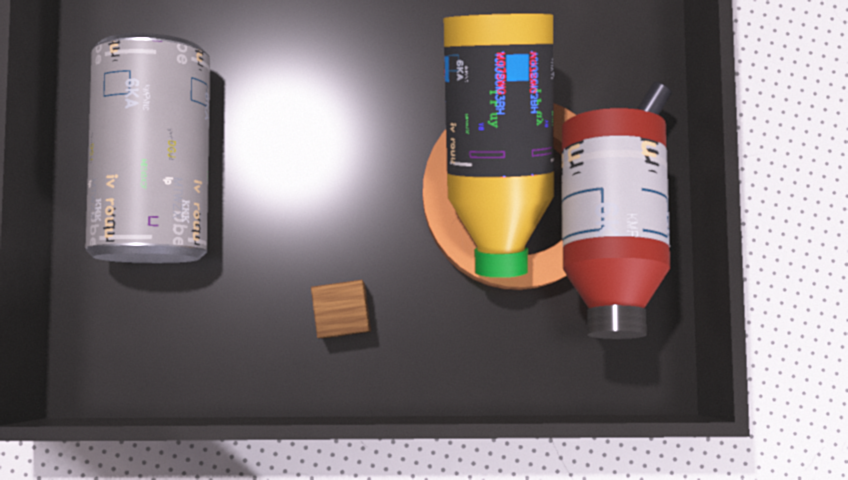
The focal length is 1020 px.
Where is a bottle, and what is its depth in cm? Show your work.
Location: (499, 132)
Opposite edges: (498, 15), (500, 277)
Size in pixels = √((500 - 498)² + (277 - 15)²) = 262 px
True size ≈ 14.0 cm
Distance = focal length · true size / size in pixels = 1020 · 14.0 / 262 = 54.5 cm
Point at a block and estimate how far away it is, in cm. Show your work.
Location: (340, 309)
Opposite edges: (314, 313), (367, 305)
Size in pixels = √((367 - 314)² + (313 - 305)²) = 54 px
True size ≈ 3.1 cm
Distance = focal length · true size / size in pixels = 1020 · 3.1 / 54 = 58.6 cm
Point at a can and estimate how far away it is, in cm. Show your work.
Location: (148, 149)
Opposite edges: (89, 146), (207, 149)
Size in pixels = √((207 - 89)² + (149 - 146)²) = 118 px
True size ≈ 6.4 cm
Distance = focal length · true size / size in pixels = 1020 · 6.4 / 118 = 55.3 cm
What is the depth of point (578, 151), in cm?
53.5
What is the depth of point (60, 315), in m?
0.609
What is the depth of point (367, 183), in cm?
61.8
